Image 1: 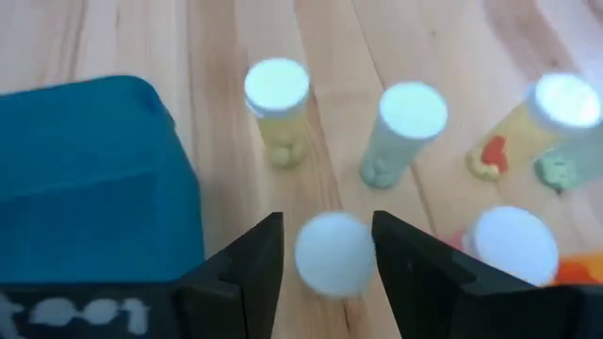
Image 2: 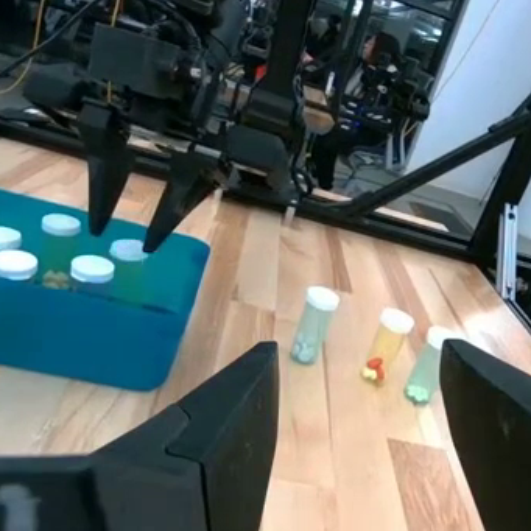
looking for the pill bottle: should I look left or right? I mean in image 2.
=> left
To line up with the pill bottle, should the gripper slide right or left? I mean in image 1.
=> right
